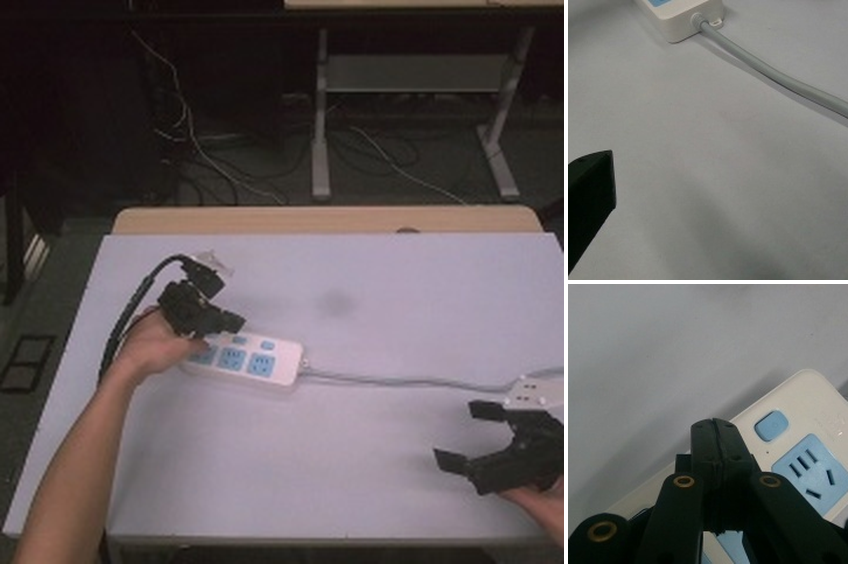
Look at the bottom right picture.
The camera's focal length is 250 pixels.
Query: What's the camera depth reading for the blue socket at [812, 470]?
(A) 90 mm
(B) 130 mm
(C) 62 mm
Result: B
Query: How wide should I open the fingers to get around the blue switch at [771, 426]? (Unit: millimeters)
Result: 12 mm
